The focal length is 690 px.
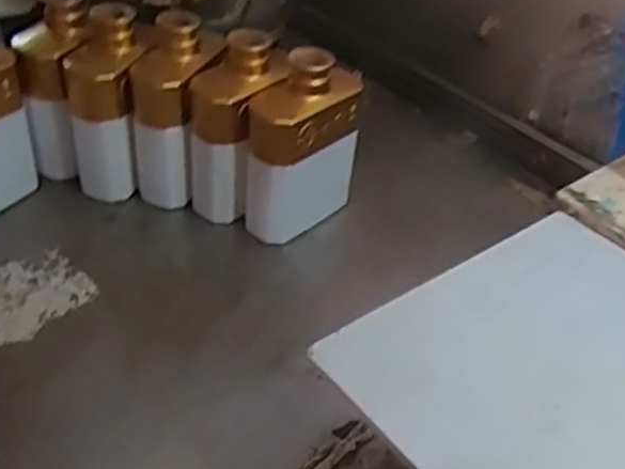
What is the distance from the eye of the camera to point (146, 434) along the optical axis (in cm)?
47.4

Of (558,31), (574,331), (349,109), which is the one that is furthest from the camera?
(558,31)

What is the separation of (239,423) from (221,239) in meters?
0.197

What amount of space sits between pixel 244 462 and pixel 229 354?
0.100 m

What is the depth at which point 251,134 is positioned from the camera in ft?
1.863

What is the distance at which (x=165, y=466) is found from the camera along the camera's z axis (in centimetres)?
45.9

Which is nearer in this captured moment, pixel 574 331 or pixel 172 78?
pixel 574 331

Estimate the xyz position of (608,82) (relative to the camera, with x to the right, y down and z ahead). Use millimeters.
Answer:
(290, -149, 671)

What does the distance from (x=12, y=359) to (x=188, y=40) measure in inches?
11.47

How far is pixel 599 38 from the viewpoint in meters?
0.654

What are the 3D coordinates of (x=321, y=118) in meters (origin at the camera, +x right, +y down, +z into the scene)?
(0.007, -0.095, 0.566)

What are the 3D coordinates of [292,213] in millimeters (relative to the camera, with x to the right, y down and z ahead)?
(-18, -19, 616)

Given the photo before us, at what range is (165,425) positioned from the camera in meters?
0.483

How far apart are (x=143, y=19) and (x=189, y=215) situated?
17.8cm

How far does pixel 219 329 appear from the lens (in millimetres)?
566

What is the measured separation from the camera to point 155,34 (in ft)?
1.903

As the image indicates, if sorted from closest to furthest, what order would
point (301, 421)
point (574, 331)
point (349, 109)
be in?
point (574, 331), point (301, 421), point (349, 109)

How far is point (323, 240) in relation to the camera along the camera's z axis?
0.632 meters

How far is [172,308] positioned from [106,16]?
0.245m

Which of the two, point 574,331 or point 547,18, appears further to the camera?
point 547,18

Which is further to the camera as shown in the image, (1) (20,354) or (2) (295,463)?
(1) (20,354)

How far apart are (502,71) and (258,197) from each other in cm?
34.6

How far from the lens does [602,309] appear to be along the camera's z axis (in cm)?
43.7
